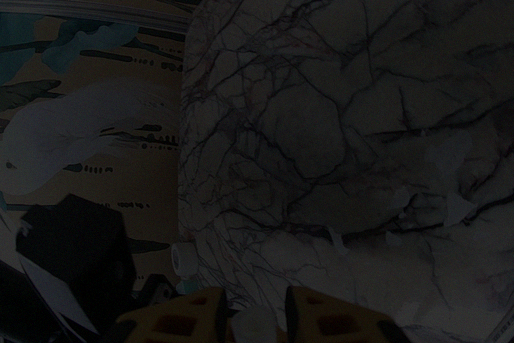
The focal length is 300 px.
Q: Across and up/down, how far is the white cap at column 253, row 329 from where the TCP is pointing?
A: Left 4 mm, then down 19 mm.
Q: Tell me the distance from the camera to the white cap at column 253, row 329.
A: About 88 mm.
